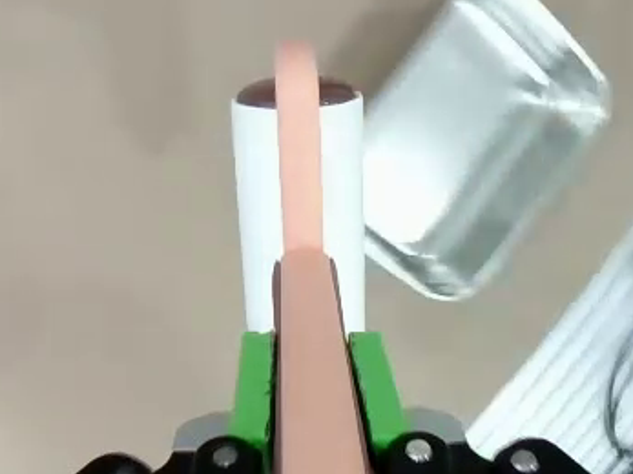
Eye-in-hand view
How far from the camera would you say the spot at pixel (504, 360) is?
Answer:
19.8 inches.
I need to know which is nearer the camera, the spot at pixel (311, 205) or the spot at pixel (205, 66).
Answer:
The spot at pixel (311, 205) is closest.
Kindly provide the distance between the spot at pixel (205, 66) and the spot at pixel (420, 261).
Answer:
roughly 7.6 inches
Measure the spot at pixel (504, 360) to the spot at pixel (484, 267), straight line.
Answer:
I get 4.9 inches.
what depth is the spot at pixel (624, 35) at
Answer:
Estimated at 17.8 inches.
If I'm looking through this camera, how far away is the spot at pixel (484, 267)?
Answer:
It's roughly 16.3 inches from the lens.
